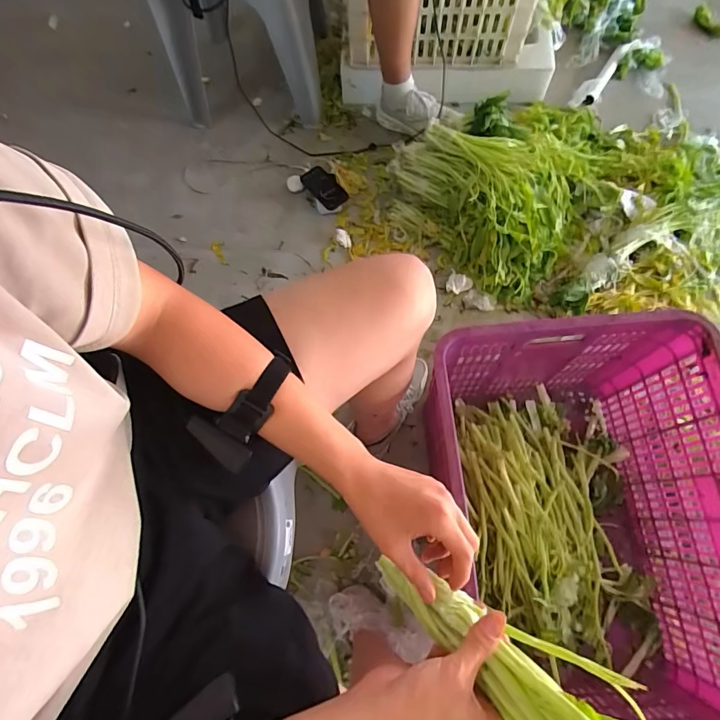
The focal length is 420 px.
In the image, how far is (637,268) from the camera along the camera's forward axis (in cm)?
105.0

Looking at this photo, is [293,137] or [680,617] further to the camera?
[293,137]

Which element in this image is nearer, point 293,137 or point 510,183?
point 510,183

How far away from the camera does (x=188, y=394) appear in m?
0.410

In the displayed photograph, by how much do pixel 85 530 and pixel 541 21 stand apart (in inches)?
62.28

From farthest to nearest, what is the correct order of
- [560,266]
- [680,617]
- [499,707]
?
[560,266] → [680,617] → [499,707]

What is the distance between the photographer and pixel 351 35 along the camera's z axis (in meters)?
1.244

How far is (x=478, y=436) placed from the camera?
2.693ft

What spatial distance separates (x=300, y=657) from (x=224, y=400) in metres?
0.271

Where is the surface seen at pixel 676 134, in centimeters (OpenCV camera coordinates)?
(89.4, -63.7, 119.1)

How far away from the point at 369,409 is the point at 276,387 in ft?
0.978

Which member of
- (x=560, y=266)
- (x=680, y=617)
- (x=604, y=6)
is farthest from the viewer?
(x=604, y=6)

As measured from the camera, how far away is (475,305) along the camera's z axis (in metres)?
1.084

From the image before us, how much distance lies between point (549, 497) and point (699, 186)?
926mm

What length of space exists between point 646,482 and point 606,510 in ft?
0.364

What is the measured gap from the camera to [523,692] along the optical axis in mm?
340

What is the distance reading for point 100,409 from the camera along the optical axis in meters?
0.323

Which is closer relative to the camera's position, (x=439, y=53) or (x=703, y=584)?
(x=703, y=584)

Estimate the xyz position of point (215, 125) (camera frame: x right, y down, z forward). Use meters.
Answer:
(-0.464, -0.754, 1.354)

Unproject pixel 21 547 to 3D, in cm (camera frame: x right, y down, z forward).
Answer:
(-22.5, 12.4, 28.0)

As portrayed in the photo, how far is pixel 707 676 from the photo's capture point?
0.682 m

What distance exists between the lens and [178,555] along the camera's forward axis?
0.419 m

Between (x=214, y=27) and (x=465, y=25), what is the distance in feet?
2.389
